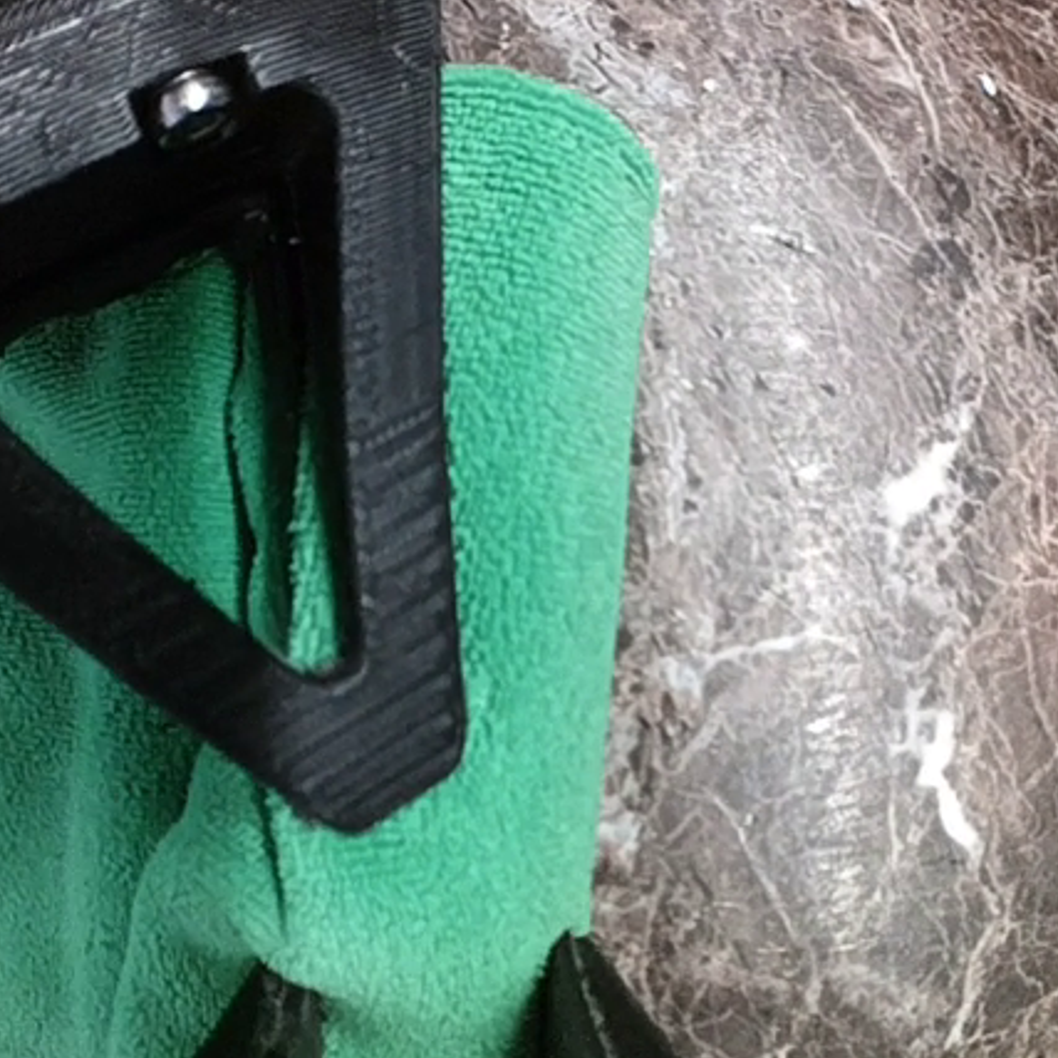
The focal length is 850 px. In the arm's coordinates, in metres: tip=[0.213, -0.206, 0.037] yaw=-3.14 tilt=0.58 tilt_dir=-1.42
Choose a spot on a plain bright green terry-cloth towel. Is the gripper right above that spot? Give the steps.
Plain bright green terry-cloth towel: pixel (3, 890)
Spot straight below the gripper: (430, 978)
Offset right in the image ≈ -0.068 m
Offset up in the image ≈ 0.001 m
Image right, in the arm's axes = (cos(yaw), sin(yaw)) = (cos(-3.14), sin(-3.14)) = (-1.000, -0.002)
Image up, in the arm's axes = (-sin(yaw), cos(yaw)) = (0.002, -1.000)
Move = offset right * image right + offset up * image up = -0.068 * (-1.000, -0.002) + 0.001 * (0.002, -1.000) = (0.068, -0.001) m
Target = tip + move = (0.213, -0.206) + (0.068, -0.001) = (0.281, -0.207) m
Distance to move = sqrt(0.068^2 + (-0.001)^2) = 0.068 m
Lined up (within 0.02 m)? 0.068 >= 0.02, so no
